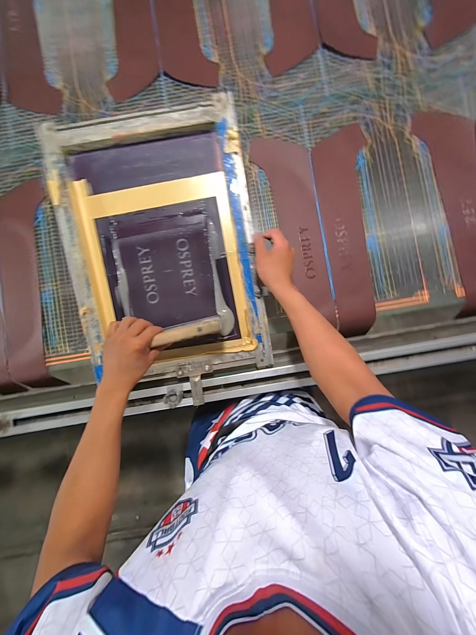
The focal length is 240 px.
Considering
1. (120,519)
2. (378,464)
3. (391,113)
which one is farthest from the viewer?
(120,519)

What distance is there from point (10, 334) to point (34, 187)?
13.41 inches

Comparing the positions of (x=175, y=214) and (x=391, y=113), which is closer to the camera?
(x=175, y=214)

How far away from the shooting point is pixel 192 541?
22.5 cm

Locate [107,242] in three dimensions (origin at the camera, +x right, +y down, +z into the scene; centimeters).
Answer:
(-27.8, -16.0, 51.7)

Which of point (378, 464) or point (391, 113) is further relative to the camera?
point (391, 113)

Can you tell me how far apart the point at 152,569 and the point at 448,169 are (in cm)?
89.1

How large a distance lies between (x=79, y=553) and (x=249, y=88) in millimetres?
902

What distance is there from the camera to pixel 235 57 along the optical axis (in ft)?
1.886

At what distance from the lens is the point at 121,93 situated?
1.864 feet

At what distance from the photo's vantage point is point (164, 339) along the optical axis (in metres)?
0.425

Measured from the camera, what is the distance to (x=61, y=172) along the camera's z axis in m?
0.477

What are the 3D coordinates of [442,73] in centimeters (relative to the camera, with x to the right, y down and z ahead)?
(48.1, -57.4, 57.1)

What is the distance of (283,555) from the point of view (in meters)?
0.179

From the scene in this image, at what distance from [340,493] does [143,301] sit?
473 millimetres

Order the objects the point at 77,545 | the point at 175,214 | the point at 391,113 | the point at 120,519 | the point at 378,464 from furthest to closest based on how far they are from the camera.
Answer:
the point at 120,519, the point at 391,113, the point at 175,214, the point at 77,545, the point at 378,464

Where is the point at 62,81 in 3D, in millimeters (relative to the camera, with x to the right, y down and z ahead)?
(-409, -549, 566)

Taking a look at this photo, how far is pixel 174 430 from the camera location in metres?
1.157

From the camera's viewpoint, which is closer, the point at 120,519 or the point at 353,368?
the point at 353,368

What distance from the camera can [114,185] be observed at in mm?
510

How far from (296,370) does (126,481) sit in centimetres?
120.4

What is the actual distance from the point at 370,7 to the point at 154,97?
21.92 inches

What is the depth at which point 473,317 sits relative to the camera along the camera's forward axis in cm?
56.7
